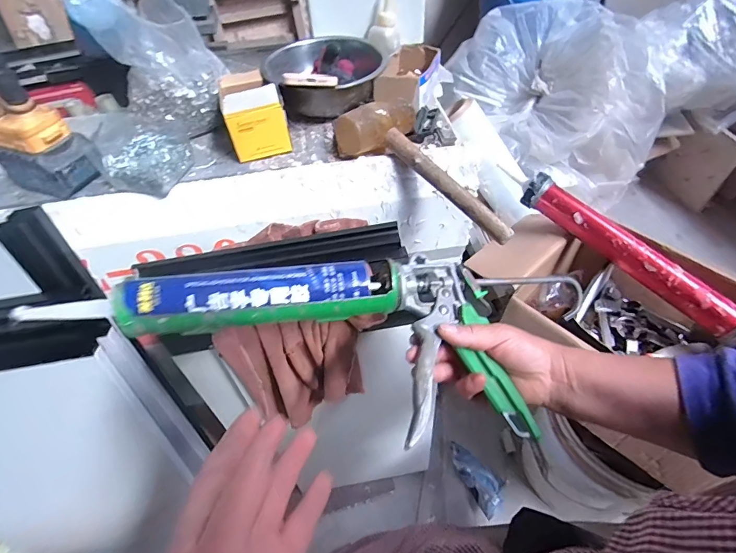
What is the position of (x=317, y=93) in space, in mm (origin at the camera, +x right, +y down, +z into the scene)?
(-76, -276, 600)

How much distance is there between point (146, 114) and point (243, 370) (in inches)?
16.04

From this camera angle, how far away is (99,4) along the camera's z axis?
0.509m

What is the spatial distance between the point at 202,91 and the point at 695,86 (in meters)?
1.571

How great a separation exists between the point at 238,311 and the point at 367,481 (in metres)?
0.854

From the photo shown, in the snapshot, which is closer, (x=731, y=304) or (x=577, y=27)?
(x=731, y=304)

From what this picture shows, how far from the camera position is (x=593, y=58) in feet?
4.245

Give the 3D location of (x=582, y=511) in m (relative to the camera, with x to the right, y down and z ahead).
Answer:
(0.465, 0.509, 0.861)

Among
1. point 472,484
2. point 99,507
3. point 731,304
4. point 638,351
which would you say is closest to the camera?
point 731,304

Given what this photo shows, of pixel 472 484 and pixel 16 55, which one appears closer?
pixel 16 55

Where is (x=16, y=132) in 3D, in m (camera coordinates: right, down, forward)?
(-0.435, -0.178, 0.493)

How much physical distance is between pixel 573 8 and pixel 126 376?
1761 mm

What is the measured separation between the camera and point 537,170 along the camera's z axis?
127.0cm

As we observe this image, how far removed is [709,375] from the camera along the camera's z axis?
1.027 ft

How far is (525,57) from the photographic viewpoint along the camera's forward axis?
1.494 metres

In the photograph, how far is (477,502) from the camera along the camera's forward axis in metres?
0.973

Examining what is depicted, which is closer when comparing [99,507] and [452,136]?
[452,136]

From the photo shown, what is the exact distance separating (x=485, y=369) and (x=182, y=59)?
58.0 centimetres

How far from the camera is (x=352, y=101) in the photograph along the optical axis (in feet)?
2.016

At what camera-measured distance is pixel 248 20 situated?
7.432 feet

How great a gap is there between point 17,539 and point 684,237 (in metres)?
2.294

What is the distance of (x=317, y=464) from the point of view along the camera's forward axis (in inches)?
39.70

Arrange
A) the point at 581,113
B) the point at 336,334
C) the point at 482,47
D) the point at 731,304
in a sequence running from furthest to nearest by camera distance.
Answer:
the point at 482,47, the point at 581,113, the point at 731,304, the point at 336,334
